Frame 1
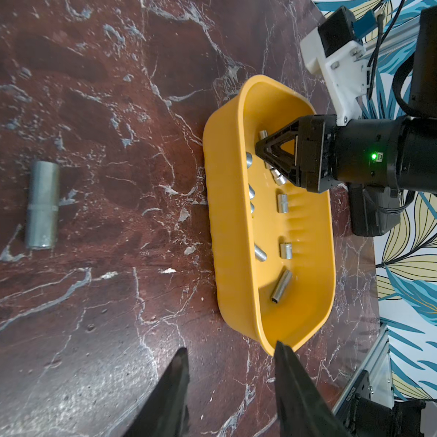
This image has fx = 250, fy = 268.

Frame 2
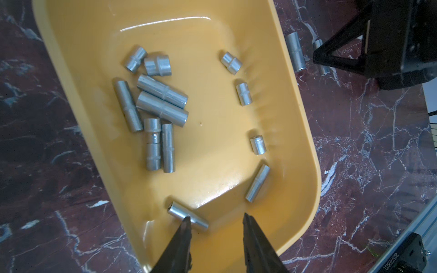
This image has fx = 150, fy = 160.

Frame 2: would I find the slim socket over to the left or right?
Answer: Left.
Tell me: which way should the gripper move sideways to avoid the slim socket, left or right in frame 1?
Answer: Left.
